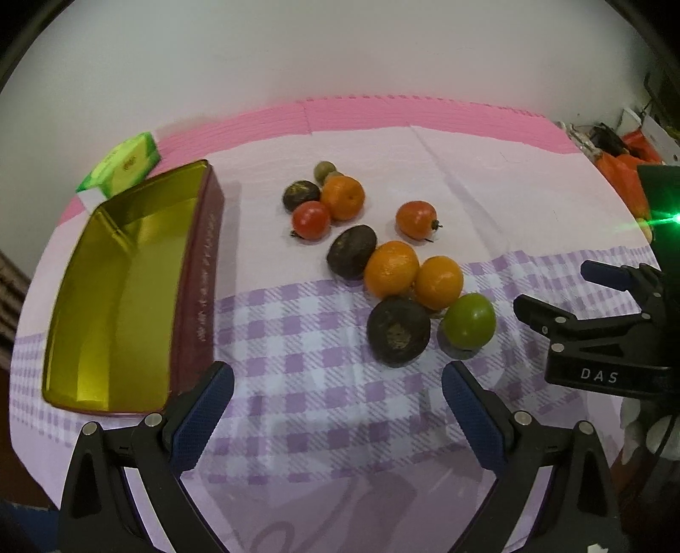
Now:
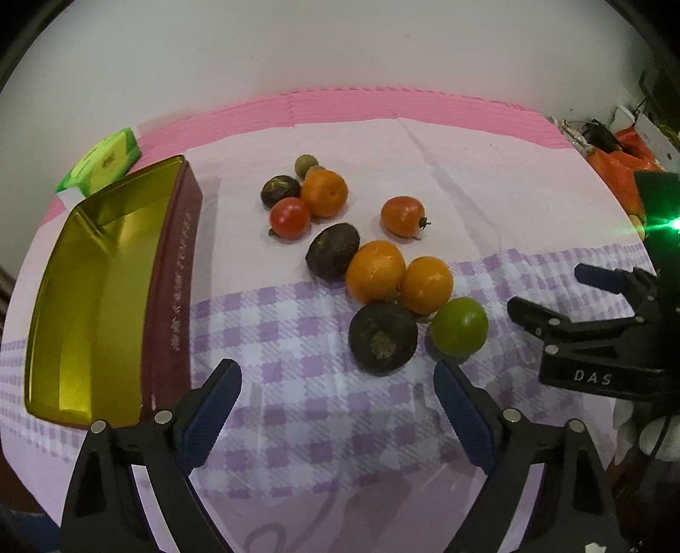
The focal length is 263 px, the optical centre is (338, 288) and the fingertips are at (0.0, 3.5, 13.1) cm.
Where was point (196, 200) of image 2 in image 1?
[219, 202]
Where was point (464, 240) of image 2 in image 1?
[474, 242]
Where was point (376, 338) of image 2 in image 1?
[392, 330]
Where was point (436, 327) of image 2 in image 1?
[448, 322]
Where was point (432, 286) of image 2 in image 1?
[444, 284]
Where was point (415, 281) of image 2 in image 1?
[428, 279]
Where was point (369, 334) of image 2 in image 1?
[385, 326]
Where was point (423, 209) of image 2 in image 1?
[435, 213]
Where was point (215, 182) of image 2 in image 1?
[236, 185]
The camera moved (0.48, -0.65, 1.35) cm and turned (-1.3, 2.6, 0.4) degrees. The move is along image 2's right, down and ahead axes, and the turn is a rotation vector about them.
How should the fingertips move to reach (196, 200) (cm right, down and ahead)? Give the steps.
In image 1: (219, 202)
Lens distortion: too large to triangulate
Depth ≈ 22.1 cm
Right of the camera ≈ -14.0 cm
Down from the camera ≈ -8.7 cm
From the fingertips = (right, down, depth) - fingertips = (-14.0, -8.7, 22.1) - (0.0, 3.5, 13.1) = (-14.0, -12.2, 9.0) cm
If I closed now, would that point be between the fingertips? no
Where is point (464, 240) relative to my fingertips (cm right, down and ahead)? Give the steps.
In image 1: (474, 242)
Lens distortion: too large to triangulate
Depth ≈ 21.4 cm
Right of the camera ≈ 11.4 cm
Down from the camera ≈ -4.3 cm
From the fingertips = (right, down, depth) - fingertips = (11.4, -4.3, 21.4) - (0.0, 3.5, 13.1) = (11.4, -7.8, 8.3) cm
If I closed now, would that point be between the fingertips? no
